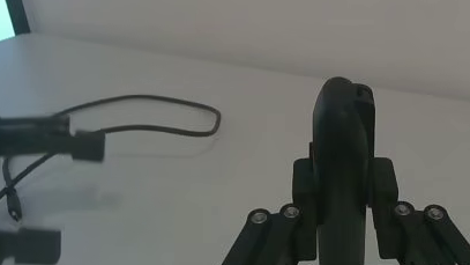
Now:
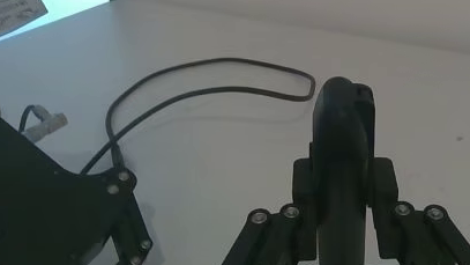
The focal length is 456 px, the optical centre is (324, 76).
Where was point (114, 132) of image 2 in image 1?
[12, 176]
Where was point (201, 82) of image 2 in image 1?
[105, 121]
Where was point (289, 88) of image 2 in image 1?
[191, 124]
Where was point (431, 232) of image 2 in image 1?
on the gripper
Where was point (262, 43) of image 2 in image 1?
[170, 79]
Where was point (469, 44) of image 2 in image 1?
[368, 76]
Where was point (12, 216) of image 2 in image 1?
out of view
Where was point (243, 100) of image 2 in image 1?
[146, 137]
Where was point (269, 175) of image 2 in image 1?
[166, 212]
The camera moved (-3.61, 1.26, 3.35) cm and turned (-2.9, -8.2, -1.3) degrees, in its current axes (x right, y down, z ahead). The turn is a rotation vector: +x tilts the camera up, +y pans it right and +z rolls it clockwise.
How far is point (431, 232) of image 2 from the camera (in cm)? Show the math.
Same point in image 1: it moves with the camera, so can't triangulate
Estimated depth: about 14.2 cm
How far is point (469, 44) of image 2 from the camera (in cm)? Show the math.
Same point in image 1: (368, 76)
Lens distortion: small
Without the rotation = (368, 76) rotated by (2.9, 8.2, 1.3) degrees = (436, 54)
Shift in x = 436 - 469 = -33 px
Pixels from centre = 436 - 324 = 112 px
Depth = (focal length * move right - pixels from centre * move ahead) / shift = (456 * (-3.61) - 112 * 3.35) / (-33) = (-1646.16 - 375.2) / (-33) = -2021.36 / (-33) = 61.3 cm
